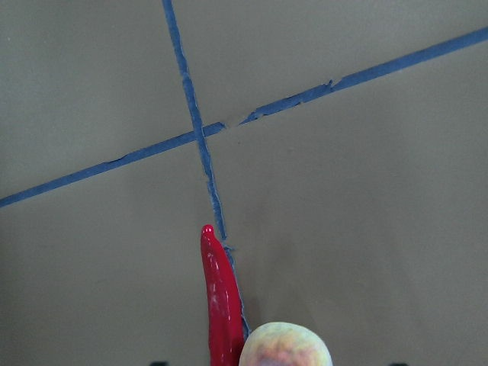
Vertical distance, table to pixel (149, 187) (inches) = 0
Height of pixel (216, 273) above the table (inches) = 1
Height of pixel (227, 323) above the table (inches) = 1
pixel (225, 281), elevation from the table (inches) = 1
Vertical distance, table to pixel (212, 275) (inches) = 1
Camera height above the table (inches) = 12
